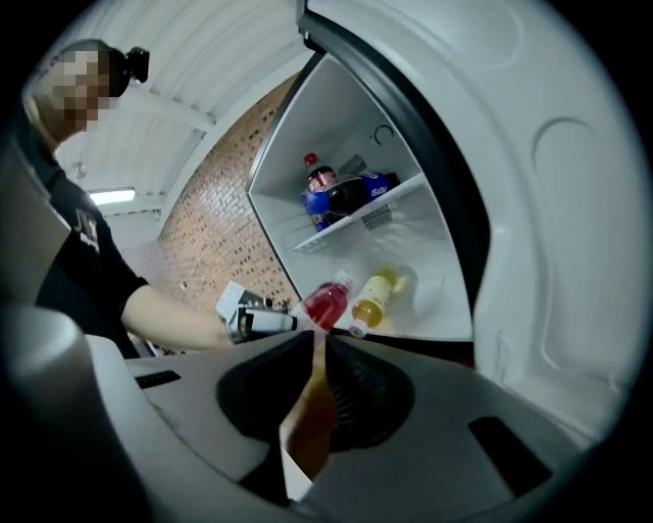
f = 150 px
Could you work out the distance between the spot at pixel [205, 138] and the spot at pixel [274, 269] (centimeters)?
165
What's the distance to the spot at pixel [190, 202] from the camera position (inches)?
56
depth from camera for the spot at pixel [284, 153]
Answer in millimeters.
294
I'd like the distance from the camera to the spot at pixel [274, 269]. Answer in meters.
1.34
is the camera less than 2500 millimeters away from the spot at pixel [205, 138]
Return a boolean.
True
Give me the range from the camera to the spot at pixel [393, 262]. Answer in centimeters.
41
